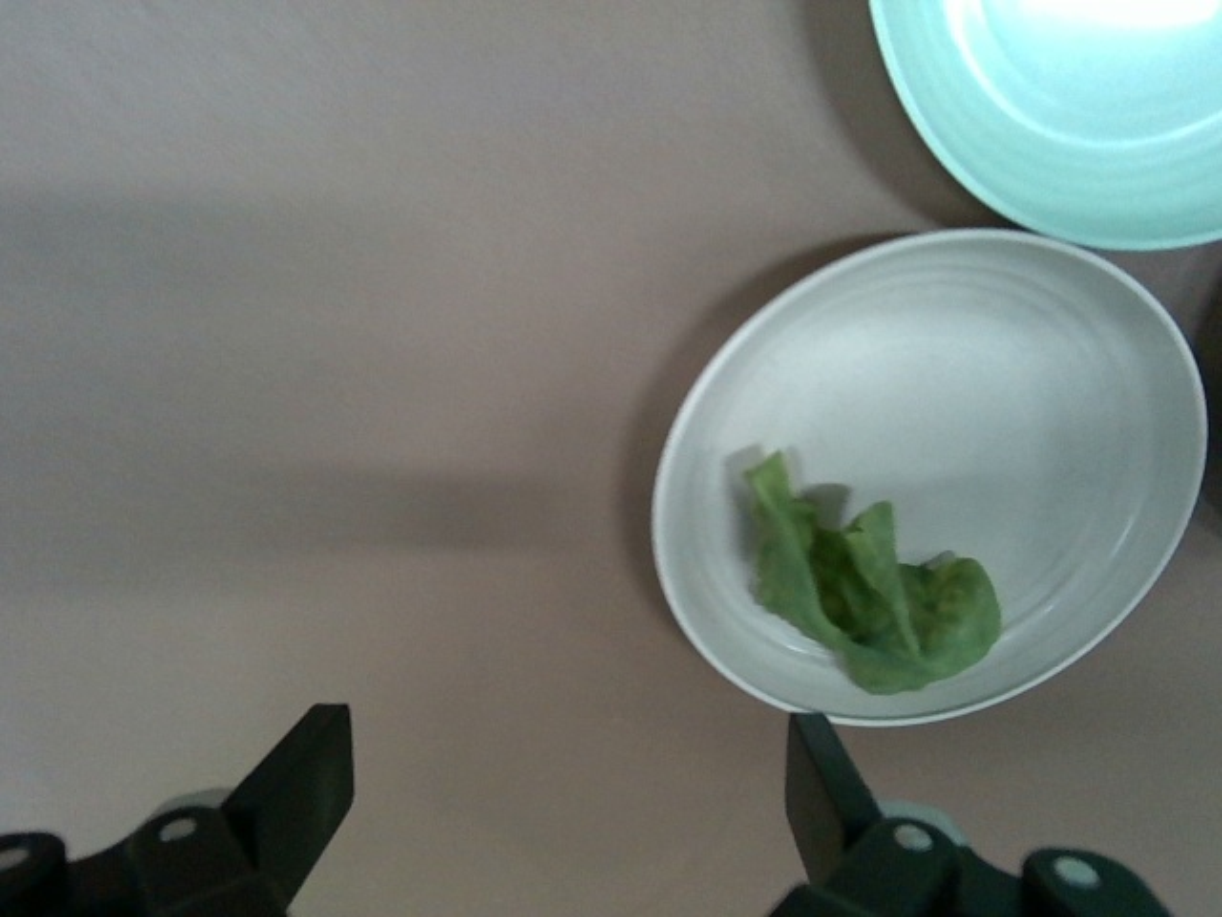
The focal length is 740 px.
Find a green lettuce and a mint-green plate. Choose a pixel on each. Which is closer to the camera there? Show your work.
Green lettuce: pixel (905, 625), depth ≈ 26.0 cm
Mint-green plate: pixel (1072, 113), depth ≈ 23.0 cm
Depths: 23.0 < 26.0
Answer: mint-green plate
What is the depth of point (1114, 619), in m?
0.289
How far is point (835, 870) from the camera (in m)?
0.099
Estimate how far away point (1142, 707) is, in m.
0.339
